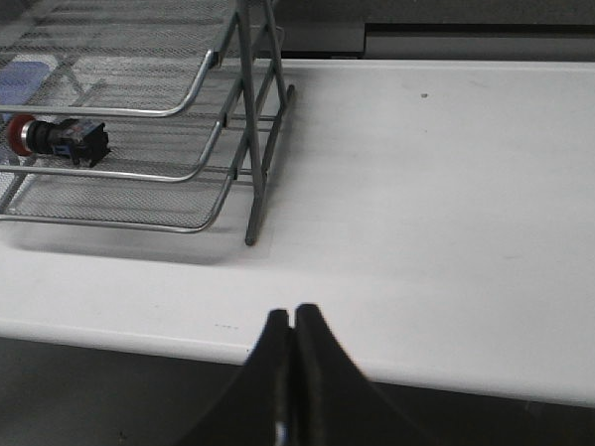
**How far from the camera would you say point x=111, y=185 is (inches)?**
21.7 in

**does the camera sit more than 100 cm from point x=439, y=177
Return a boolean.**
false

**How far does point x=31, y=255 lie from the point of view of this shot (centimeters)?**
49.8 cm

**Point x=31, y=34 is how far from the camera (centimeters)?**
47.5 cm

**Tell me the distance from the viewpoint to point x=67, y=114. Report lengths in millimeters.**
377 mm

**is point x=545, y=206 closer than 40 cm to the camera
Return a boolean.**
false

